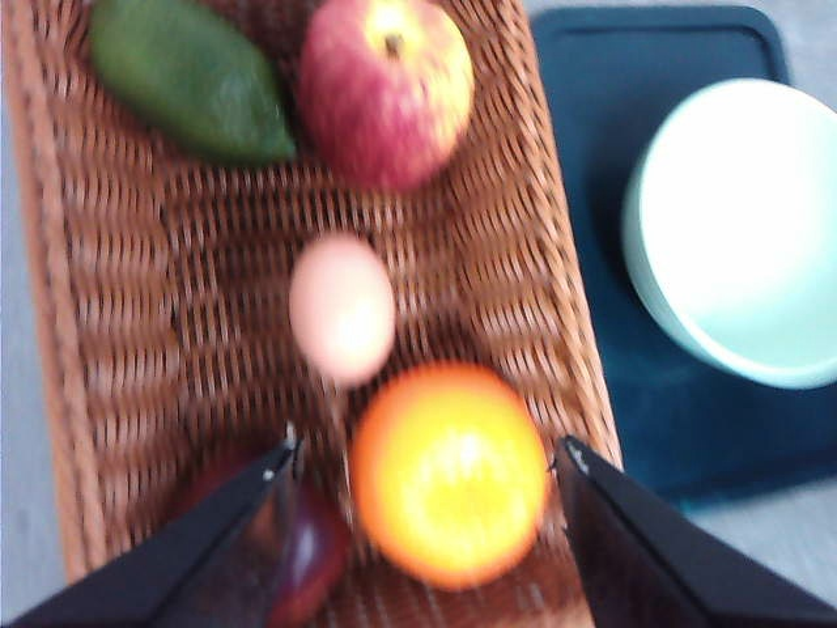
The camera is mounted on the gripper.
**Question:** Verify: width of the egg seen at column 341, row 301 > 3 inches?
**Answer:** no

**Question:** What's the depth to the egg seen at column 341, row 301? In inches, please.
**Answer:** roughly 9.2 inches

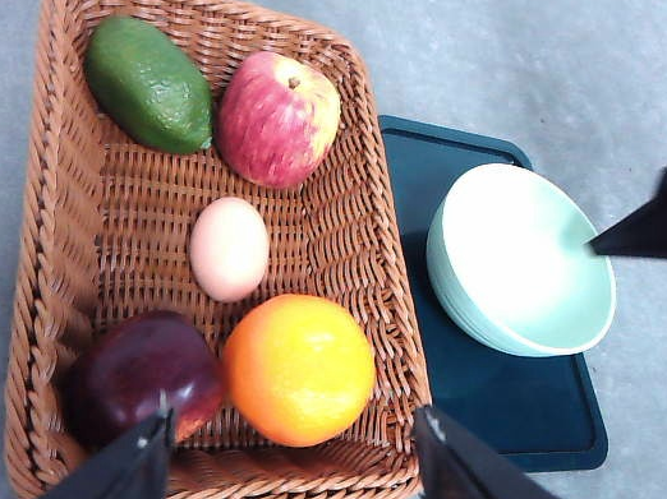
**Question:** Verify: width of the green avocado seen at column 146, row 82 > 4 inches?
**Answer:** no

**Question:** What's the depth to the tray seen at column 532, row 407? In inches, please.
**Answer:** roughly 16.1 inches

